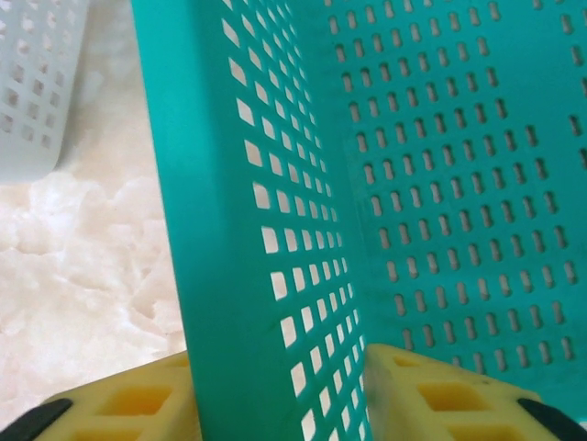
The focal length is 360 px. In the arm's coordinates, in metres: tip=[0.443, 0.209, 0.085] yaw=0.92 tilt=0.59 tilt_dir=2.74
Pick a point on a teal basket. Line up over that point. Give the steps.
Teal basket: at (371, 163)
Where the gripper would land: (296, 360)
Offset right in the picture ≈ 0.024 m
Offset up in the picture ≈ 0.070 m
Picture right, in the arm's axes = (cos(yaw), sin(yaw)) = (cos(0.92), sin(0.92)) = (0.606, 0.796)
Picture up, in the arm's axes = (-sin(yaw), cos(yaw)) = (-0.796, 0.606)
Move = offset right × picture right + offset up × picture up = 0.024 × (0.606, 0.796) + 0.070 × (-0.796, 0.606) = (-0.041, 0.062) m
Target = tip + move = (0.443, 0.209) + (-0.041, 0.062) = (0.402, 0.271) m
Distance to move = √((-0.041)² + 0.062²) = 0.074 m
Lined up before moving (within 0.02 m)? 0.074 ≥ 0.02, so no
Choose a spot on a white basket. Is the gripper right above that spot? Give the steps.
White basket: at (43, 89)
Where the gripper would land: (296, 360)
Offset right in the picture ≈ -0.125 m
Offset up in the picture ≈ 0.107 m
Picture right, in the arm's axes = (cos(yaw), sin(yaw)) = (cos(0.92), sin(0.92)) = (0.606, 0.796)
Picture up, in the arm's axes = (-sin(yaw), cos(yaw)) = (-0.796, 0.606)
Move = offset right × picture right + offset up × picture up = -0.125 × (0.606, 0.796) + 0.107 × (-0.796, 0.606) = (-0.161, -0.035) m
Target = tip + move = (0.443, 0.209) + (-0.161, -0.035) = (0.282, 0.174) m
Distance to move = √((-0.161)² + (-0.035)²) = 0.165 m
Lined up (within 0.02 m)? 0.165 ≥ 0.02, so no
